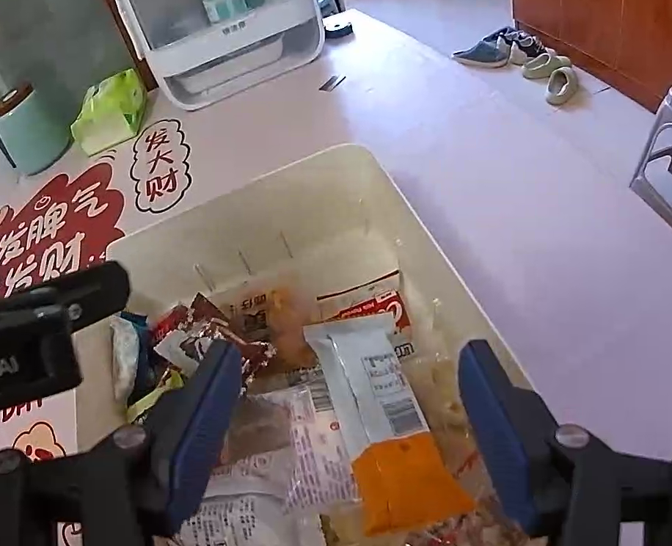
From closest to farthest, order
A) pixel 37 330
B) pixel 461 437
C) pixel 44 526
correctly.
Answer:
pixel 44 526, pixel 37 330, pixel 461 437

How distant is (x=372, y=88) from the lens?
53.0cm

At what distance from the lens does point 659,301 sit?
277mm

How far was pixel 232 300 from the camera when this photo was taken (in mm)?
318

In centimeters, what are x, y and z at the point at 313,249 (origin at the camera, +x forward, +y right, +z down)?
(37.6, -1.9, -1.9)

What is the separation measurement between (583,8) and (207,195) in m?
1.829

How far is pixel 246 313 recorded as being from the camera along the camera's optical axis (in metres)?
0.305

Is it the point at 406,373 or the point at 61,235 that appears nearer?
the point at 406,373

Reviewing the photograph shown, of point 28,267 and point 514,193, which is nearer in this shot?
point 514,193

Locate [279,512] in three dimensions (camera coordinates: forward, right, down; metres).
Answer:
(0.209, -0.029, 0.125)

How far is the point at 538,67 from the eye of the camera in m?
1.640

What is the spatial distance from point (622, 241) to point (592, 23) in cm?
172.2

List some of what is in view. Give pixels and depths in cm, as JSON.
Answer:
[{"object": "orange-ended packet", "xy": [384, 423], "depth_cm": 20.1}]

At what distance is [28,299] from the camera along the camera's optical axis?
0.349 feet

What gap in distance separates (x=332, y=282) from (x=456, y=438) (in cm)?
17.0

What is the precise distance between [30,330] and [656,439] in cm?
32.6

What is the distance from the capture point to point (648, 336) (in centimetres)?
26.5

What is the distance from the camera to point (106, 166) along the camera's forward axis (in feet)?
1.859
